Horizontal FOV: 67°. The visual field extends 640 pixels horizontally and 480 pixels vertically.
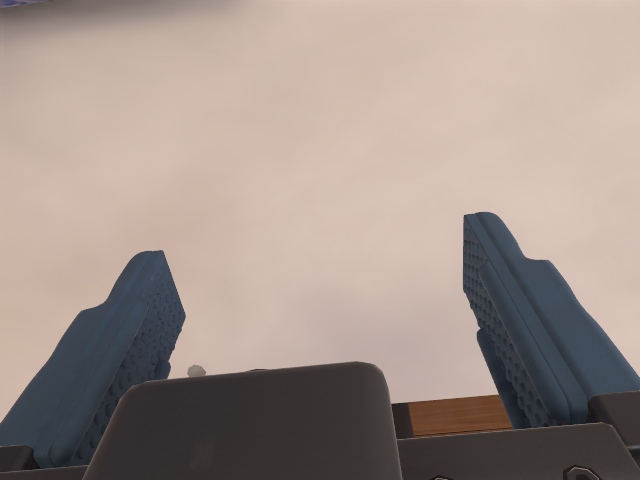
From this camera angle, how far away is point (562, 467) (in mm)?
63

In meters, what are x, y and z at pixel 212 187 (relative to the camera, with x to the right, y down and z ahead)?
(-0.060, -0.029, 0.269)

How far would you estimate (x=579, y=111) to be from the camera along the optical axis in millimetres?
246

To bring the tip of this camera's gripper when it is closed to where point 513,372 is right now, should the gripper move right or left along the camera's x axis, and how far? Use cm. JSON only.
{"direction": "right", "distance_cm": 4.7}

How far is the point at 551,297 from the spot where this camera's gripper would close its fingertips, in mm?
74

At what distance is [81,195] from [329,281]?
153mm

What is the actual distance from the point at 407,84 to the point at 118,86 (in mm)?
145

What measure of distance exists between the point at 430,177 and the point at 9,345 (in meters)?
0.301

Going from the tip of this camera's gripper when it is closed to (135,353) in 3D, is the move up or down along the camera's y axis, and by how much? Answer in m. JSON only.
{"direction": "down", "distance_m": 0.021}

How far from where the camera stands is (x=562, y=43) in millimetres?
230

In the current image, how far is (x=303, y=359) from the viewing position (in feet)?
1.095

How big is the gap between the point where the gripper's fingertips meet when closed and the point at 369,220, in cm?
12.6

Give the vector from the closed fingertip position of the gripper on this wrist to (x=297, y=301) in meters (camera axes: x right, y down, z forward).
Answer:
(-0.013, 0.030, 0.150)

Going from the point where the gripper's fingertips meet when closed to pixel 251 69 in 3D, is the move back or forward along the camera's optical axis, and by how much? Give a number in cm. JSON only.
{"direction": "forward", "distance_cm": 7.9}

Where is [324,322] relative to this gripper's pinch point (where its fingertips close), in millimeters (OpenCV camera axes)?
(4, 45, 159)

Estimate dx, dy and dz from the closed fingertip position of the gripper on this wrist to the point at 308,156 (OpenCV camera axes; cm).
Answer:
(-0.5, -5.4, 10.1)

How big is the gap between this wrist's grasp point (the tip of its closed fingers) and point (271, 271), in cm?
14.2

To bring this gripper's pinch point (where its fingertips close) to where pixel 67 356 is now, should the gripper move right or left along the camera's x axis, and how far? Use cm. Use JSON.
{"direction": "left", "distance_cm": 5.8}

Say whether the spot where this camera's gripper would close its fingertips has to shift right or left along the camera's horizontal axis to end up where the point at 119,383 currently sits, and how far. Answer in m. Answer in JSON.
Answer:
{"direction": "left", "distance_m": 0.048}

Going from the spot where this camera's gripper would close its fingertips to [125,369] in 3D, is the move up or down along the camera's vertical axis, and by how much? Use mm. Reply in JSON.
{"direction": "down", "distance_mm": 23}
